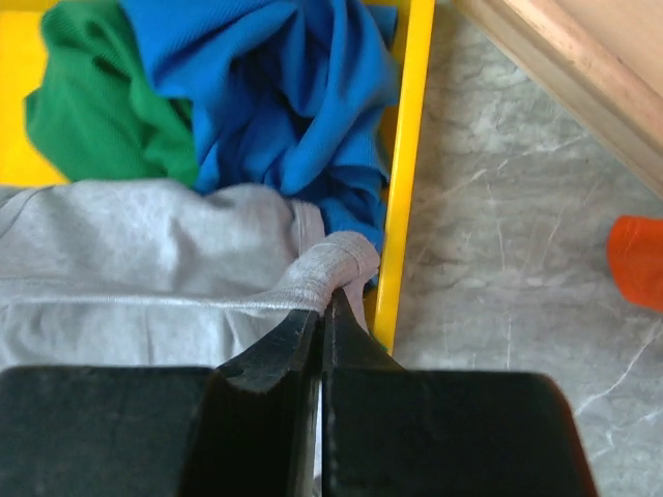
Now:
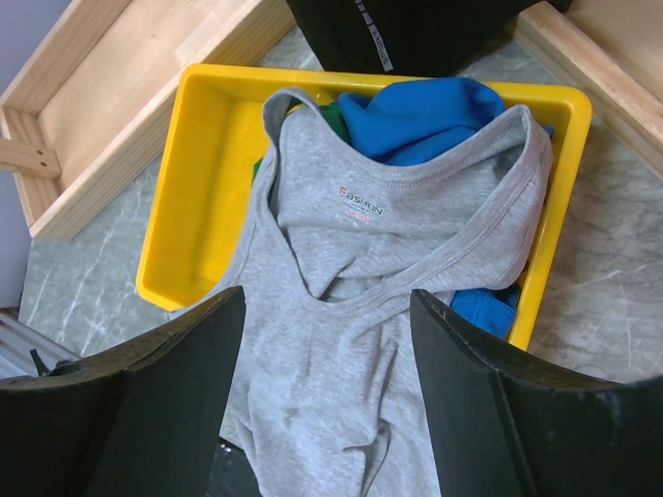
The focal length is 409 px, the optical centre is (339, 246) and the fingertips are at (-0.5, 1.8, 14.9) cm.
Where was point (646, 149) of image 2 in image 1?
[499, 25]
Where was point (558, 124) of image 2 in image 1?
[401, 5]
